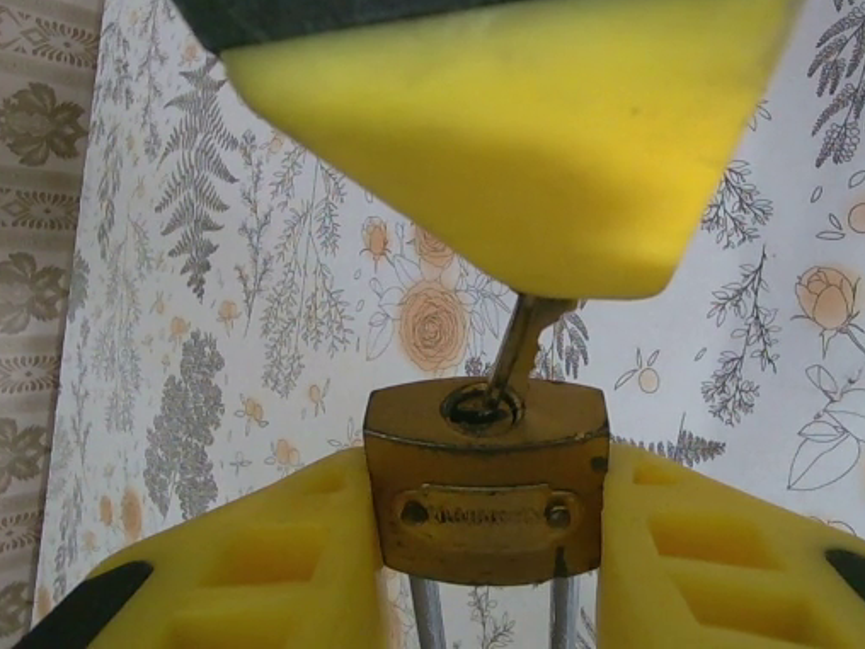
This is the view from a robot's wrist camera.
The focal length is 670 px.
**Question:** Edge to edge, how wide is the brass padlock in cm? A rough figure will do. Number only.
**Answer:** 3

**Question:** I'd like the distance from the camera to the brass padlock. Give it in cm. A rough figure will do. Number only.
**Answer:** 8

